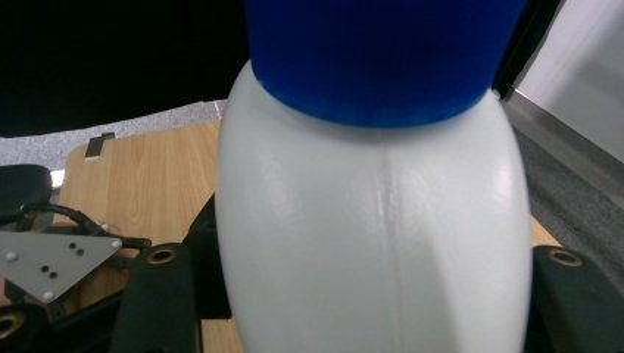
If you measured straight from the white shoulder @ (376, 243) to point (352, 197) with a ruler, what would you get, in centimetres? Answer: Approximately 0.9 cm.
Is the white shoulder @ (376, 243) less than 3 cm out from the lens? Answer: nope
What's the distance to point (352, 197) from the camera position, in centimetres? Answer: Its depth is about 5.9 cm.
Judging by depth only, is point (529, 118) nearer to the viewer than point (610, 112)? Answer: nope
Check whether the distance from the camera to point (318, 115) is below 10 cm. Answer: yep
